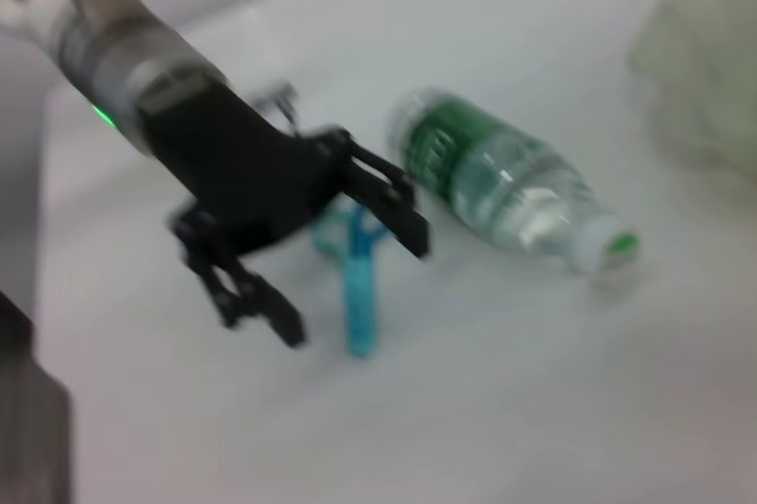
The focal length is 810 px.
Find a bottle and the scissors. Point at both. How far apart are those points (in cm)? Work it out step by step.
Bottle: pixel (511, 184), depth ~ 41.8 cm
Scissors: pixel (356, 304), depth ~ 44.8 cm
Difference in the image plane ~ 10.5 cm
Depth difference = 44.8 - 41.8 = 3.0 cm
Distance = sqrt(difference in the image plane**2 + depth difference**2) = sqrt(10.5**2 + 3.0**2) = 10.9 cm
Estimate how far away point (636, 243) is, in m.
0.388
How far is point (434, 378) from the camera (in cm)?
40.2
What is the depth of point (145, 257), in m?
0.555
